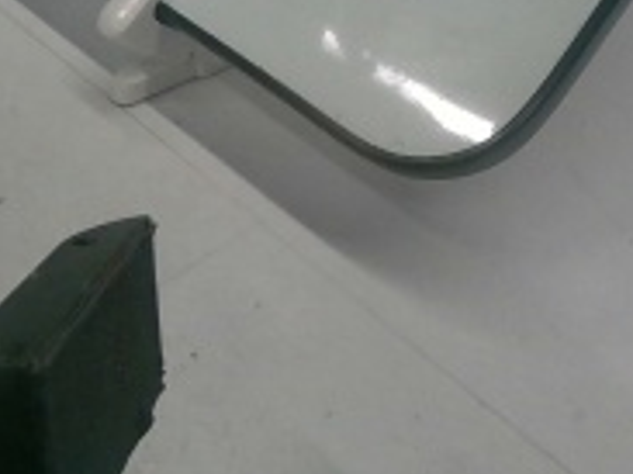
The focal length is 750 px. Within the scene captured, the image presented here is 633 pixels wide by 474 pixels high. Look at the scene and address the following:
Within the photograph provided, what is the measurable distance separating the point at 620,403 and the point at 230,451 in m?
0.09

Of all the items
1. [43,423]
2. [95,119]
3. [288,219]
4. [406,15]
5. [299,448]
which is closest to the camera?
[43,423]

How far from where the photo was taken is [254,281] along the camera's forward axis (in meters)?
0.19

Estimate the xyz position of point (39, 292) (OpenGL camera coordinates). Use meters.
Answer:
(-0.029, -0.006, -0.079)

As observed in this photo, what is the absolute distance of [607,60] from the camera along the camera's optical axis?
272mm

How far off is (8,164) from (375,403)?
0.12 metres

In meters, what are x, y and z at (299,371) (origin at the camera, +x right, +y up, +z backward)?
(-0.004, -0.031, -0.173)

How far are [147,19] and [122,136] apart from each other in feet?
0.11

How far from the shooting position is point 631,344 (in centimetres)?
18.5

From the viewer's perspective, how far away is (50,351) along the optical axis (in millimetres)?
69

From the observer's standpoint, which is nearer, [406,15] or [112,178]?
[406,15]

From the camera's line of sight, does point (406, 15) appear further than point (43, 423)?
Yes

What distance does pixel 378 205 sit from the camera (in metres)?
0.21

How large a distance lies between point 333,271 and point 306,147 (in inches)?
1.92

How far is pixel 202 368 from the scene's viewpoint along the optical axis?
0.563ft

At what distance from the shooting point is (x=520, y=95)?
167mm

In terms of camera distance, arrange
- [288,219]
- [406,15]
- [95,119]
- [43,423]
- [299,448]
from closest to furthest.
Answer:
[43,423]
[299,448]
[406,15]
[288,219]
[95,119]

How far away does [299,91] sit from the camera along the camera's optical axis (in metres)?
0.19

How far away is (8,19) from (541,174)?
185mm

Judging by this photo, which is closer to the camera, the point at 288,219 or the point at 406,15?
the point at 406,15

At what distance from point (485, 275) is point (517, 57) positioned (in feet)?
0.19

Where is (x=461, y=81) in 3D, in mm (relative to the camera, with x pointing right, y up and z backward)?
(34, 36, -174)

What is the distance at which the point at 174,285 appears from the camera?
0.19 m
